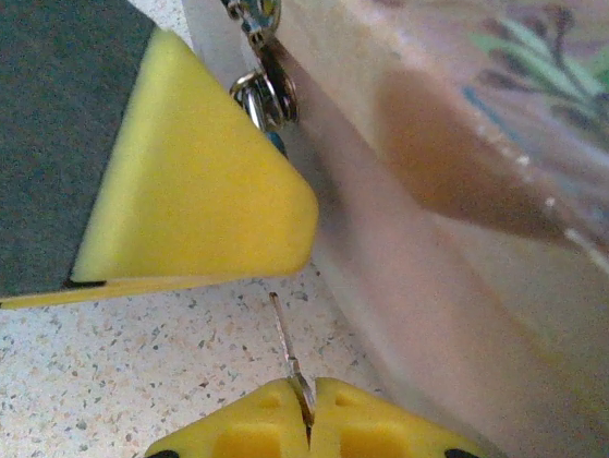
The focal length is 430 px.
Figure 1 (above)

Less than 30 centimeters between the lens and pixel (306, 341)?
yes
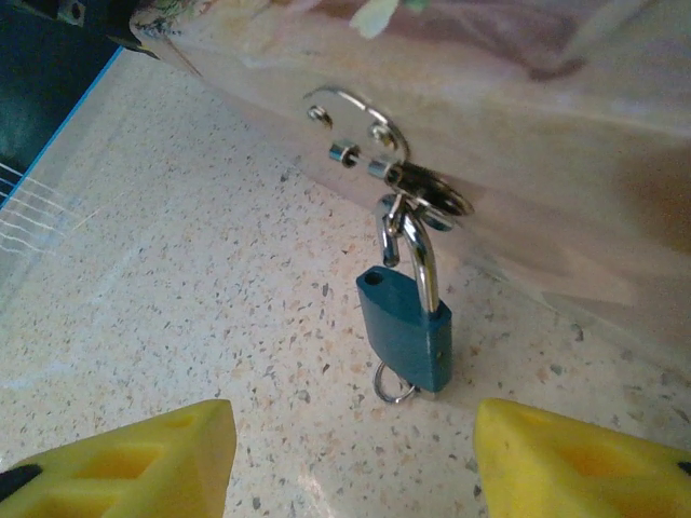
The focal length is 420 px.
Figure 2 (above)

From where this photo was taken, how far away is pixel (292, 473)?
13.3 centimeters
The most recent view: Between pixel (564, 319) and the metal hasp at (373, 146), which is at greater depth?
pixel (564, 319)
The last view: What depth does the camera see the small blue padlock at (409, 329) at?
9.7 centimeters
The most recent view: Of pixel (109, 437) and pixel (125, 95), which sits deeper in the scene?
pixel (125, 95)
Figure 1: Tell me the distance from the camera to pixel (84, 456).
14.9 centimeters
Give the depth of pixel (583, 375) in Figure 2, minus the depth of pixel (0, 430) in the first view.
-6.0 centimeters
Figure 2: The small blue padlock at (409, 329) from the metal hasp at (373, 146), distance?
4.2 centimeters
